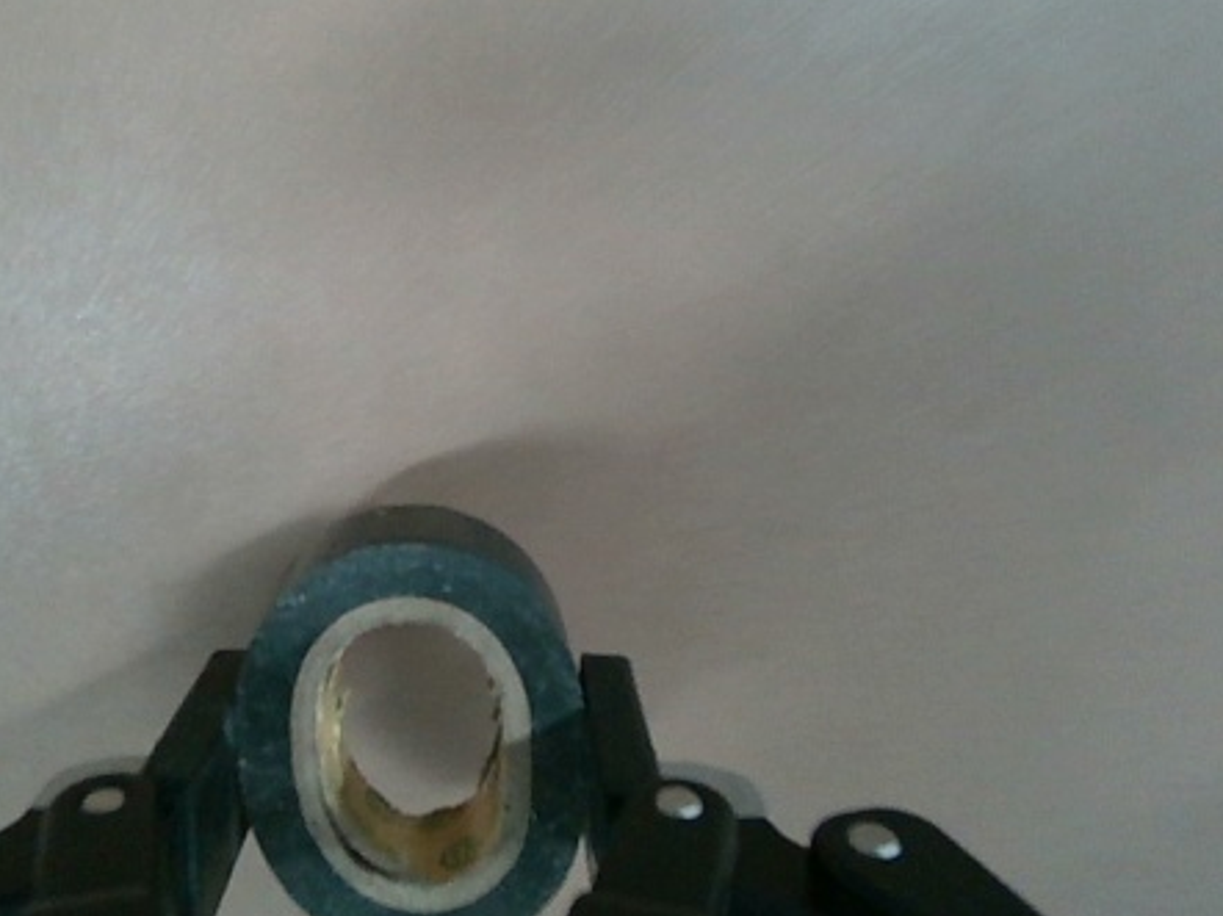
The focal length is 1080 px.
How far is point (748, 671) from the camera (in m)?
0.183
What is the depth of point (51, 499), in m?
0.171
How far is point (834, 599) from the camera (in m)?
0.182
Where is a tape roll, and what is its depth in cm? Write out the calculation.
Location: (410, 886)
Endpoints: (238, 751), (579, 715)
Apparent size = √((579 − 238)² + (751 − 715)²) = 343 px
Actual size ≈ 4.4 cm
Depth = focal length × actual size / apparent size = 1080 × 4.4 / 343 = 13.9 cm
